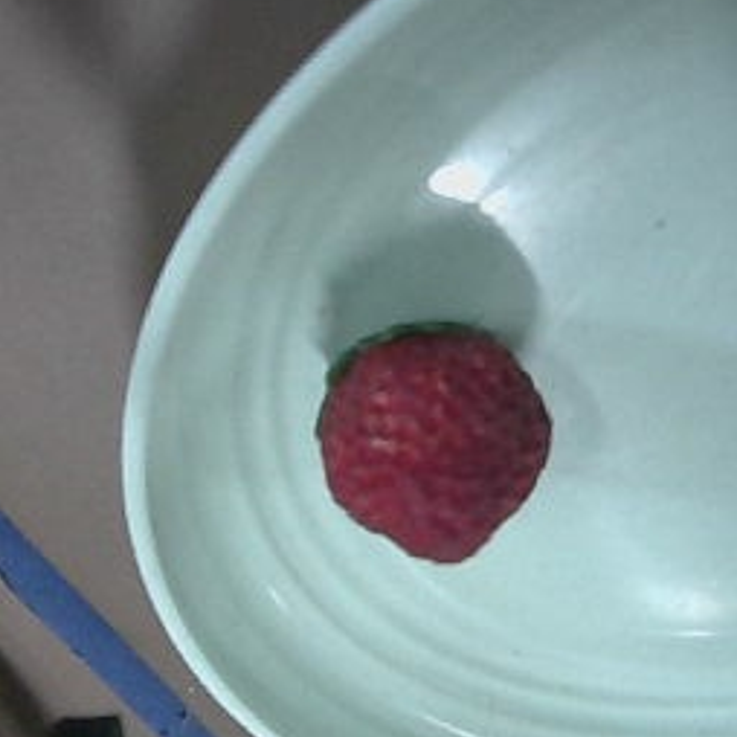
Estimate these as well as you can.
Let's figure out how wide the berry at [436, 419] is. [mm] 32 mm.
